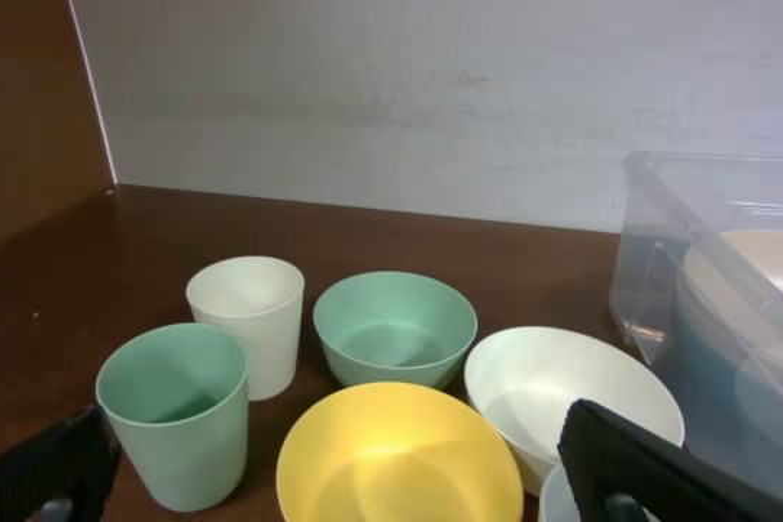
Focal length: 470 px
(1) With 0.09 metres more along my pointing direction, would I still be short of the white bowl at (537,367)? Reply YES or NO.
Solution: YES
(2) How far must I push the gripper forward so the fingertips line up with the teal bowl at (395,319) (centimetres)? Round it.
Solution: 28 centimetres
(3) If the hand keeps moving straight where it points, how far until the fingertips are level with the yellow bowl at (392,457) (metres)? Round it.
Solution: 0.14 metres
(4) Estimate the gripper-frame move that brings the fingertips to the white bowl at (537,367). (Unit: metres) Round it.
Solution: right: 0.14 metres, down: 0.15 metres, forward: 0.20 metres
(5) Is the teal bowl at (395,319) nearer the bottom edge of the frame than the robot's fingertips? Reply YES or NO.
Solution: NO
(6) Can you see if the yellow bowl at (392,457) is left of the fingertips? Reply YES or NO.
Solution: NO
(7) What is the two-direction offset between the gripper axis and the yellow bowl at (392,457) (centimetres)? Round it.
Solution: right: 3 centimetres, down: 16 centimetres
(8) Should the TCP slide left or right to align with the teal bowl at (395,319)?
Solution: right
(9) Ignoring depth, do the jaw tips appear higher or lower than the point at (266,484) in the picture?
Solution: higher
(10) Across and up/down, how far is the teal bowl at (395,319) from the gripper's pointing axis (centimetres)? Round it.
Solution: right: 4 centimetres, down: 15 centimetres
